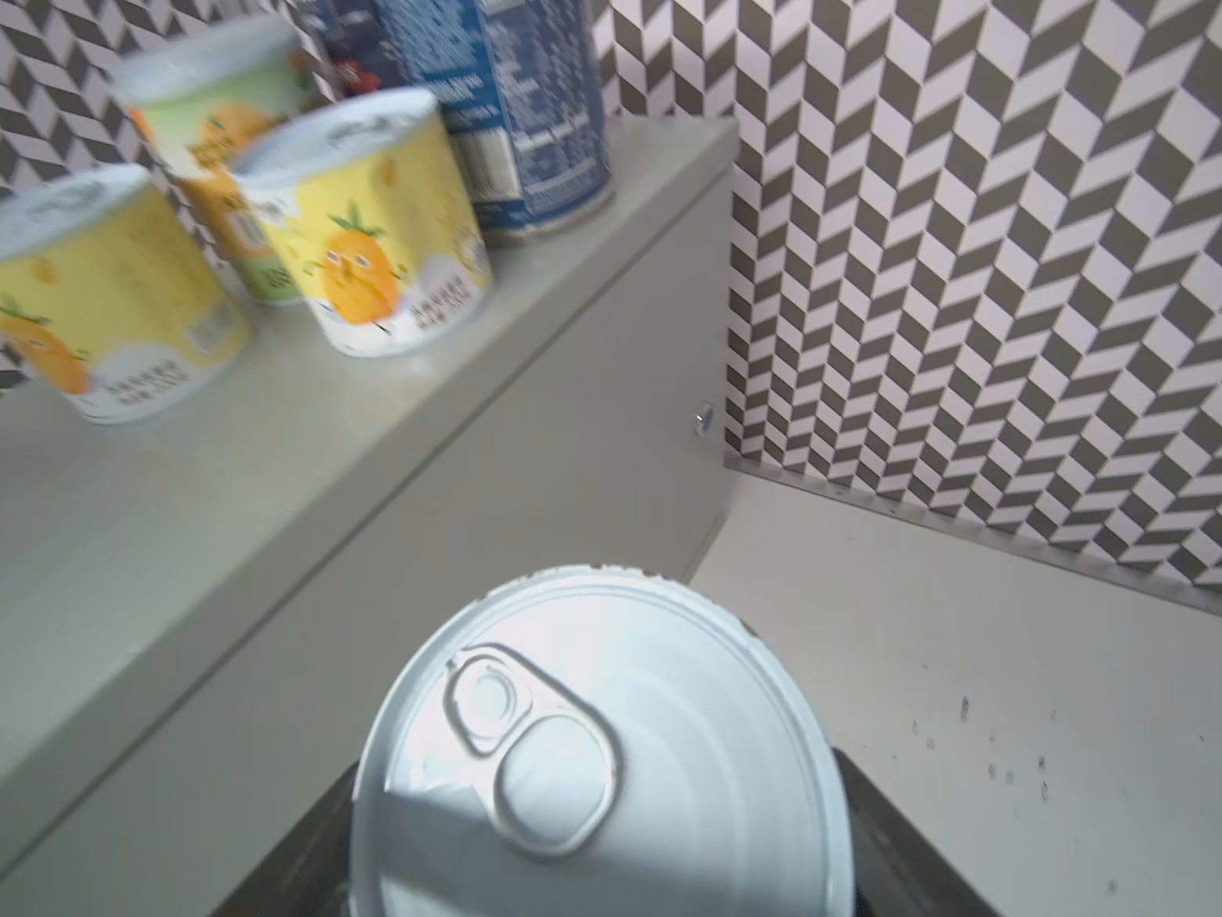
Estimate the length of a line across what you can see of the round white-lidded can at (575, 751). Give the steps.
Physical size ~ 7.2 cm
Edges: (363, 751), (831, 751)
Size in the image = 831 - 363 = 468 px
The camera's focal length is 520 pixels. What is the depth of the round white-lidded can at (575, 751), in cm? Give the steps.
Depth = focal length * physical size / size in the image = 520 * 7.2 / 468 = 8.0 cm
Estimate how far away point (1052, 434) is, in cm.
42.8
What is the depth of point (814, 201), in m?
0.416
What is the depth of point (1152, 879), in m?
0.329
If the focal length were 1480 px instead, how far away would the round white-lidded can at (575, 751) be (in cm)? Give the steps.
Depth = focal length * physical size / size in the image = 1480 * 7.2 / 468 = 22.8 cm
